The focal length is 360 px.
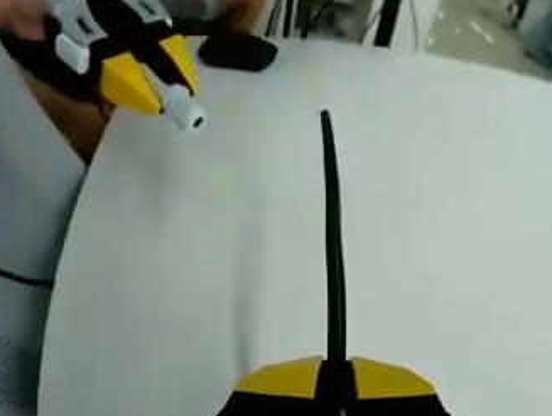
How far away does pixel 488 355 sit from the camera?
203 mm

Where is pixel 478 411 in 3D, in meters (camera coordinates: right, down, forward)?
(0.126, 0.136, 0.178)

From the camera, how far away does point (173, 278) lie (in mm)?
235

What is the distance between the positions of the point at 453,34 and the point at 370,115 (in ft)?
10.03

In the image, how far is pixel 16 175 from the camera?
0.730 ft

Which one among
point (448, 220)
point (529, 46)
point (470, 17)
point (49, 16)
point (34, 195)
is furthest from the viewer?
point (470, 17)

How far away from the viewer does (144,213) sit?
26.7 cm

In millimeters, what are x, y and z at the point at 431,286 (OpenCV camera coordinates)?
(112, 59, 241)

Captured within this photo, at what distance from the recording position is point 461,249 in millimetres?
263

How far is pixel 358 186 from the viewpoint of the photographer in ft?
0.99

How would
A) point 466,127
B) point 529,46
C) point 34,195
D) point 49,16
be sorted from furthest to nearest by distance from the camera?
point 529,46
point 466,127
point 34,195
point 49,16

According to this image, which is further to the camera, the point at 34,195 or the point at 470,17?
the point at 470,17

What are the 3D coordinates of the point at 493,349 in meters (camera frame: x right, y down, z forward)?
(0.151, 0.105, 0.207)

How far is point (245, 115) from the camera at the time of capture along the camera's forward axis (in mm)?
354

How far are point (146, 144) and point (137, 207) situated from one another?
0.07 m

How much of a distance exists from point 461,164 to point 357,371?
0.997 ft

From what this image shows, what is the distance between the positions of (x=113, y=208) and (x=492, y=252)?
31.4 cm

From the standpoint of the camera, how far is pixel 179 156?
0.31 m

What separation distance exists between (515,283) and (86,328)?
323 mm

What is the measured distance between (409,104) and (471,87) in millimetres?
150

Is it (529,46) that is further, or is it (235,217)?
(529,46)

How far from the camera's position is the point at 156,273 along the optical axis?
0.771 feet

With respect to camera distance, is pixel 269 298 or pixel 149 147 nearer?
pixel 269 298
